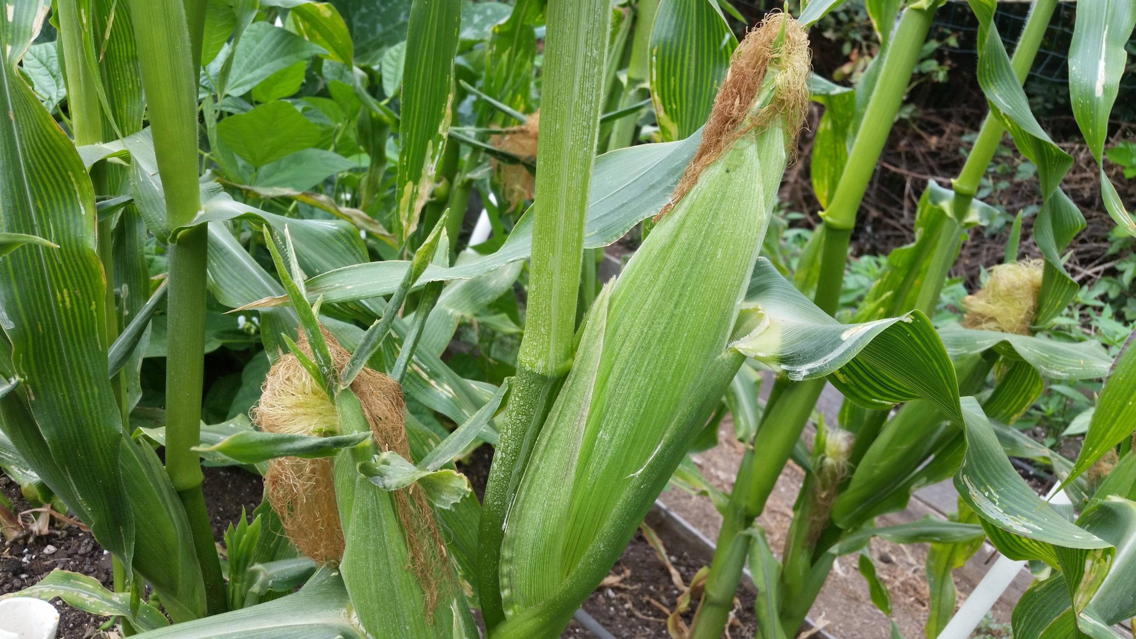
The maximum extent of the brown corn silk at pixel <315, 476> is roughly 11.9 centimetres.
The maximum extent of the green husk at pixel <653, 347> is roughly 25.3 centimetres.
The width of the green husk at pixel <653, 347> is 5.7 centimetres.
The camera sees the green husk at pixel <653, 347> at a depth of 34.2 centimetres.
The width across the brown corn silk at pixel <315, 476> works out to 6.1 centimetres.
